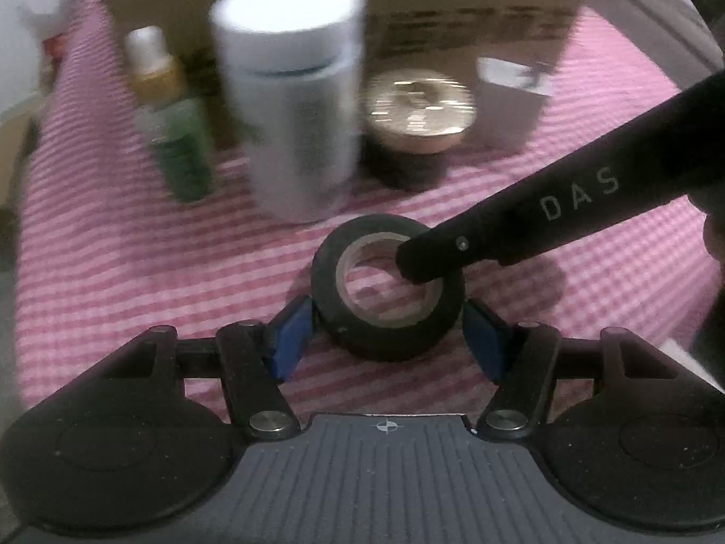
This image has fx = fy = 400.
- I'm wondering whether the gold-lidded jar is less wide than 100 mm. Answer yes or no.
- Yes.
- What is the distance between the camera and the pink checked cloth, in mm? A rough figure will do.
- Around 166 mm.
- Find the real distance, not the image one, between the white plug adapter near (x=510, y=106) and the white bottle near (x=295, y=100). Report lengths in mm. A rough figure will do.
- About 127 mm.
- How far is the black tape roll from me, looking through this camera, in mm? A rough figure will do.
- The depth is 172 mm.
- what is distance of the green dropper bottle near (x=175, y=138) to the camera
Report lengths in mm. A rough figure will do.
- Its depth is about 159 mm.
